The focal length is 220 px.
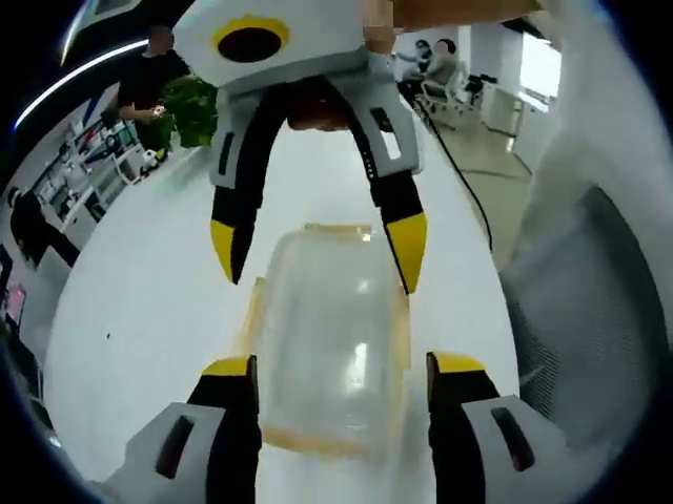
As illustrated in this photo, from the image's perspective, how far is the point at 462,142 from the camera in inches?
88.37

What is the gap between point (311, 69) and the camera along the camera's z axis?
76 mm

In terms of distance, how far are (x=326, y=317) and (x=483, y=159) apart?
2.64 m

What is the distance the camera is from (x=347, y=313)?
224 millimetres

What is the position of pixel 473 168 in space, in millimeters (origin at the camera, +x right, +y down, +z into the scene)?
(1331, -858, 1864)

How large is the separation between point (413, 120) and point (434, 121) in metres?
3.50

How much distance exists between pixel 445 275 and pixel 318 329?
15.5 cm

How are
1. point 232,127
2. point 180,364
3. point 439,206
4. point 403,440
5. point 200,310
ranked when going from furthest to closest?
point 439,206 > point 200,310 > point 180,364 > point 403,440 > point 232,127

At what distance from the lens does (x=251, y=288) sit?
0.25m

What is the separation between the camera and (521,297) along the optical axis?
0.20 m

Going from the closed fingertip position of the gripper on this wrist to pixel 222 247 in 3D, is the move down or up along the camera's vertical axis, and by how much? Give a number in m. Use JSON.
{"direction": "up", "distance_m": 0.054}

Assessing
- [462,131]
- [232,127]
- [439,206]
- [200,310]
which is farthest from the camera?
[462,131]

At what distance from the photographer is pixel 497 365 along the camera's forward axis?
0.17 metres

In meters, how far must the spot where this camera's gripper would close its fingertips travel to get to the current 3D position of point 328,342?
0.09

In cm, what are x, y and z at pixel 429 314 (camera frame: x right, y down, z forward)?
(9.0, 6.4, 21.3)

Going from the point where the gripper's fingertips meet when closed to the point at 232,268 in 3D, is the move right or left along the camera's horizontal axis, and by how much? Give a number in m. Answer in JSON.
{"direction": "left", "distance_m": 0.074}

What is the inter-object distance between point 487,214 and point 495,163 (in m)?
1.05

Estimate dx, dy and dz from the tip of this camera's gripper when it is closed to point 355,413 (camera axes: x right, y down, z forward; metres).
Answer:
(0.015, 0.091, 0.036)

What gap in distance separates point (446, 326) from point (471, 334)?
31 millimetres

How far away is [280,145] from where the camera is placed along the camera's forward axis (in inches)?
19.82

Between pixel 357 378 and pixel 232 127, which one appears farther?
pixel 357 378

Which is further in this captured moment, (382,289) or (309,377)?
(382,289)

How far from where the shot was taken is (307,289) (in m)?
0.24

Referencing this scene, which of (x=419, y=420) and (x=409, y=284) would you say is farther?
(x=419, y=420)

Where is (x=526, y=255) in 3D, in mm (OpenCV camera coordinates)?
(221, 3, 201)

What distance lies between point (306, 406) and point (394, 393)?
0.08m

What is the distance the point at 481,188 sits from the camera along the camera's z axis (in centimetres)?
165.7
